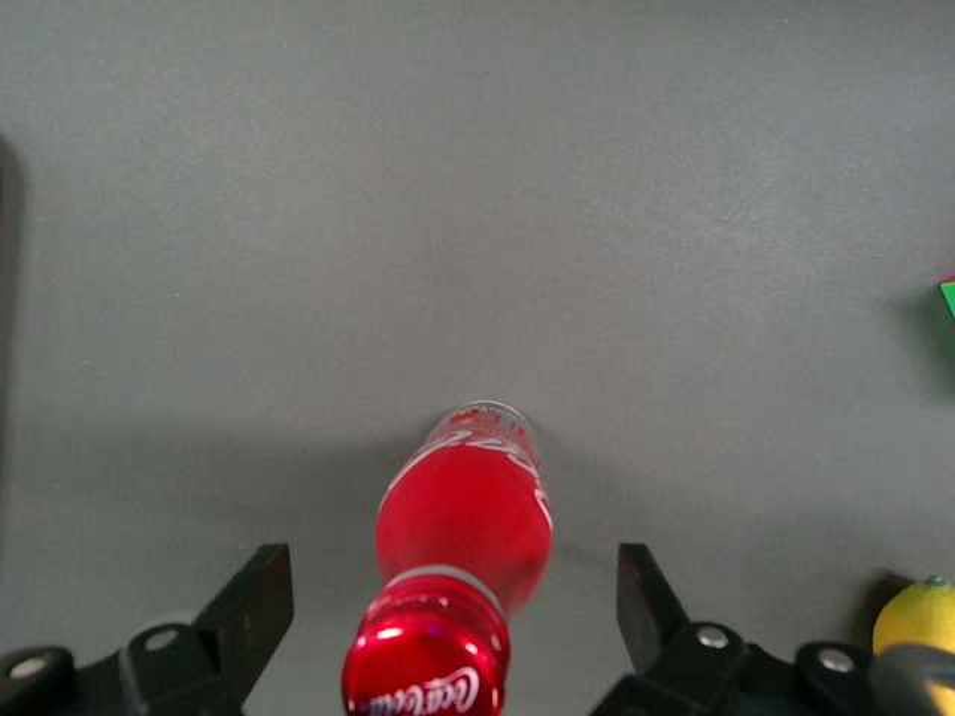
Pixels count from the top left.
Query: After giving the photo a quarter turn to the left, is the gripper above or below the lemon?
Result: below
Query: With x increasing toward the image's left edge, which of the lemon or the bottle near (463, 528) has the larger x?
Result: the bottle
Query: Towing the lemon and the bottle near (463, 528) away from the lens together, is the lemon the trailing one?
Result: no
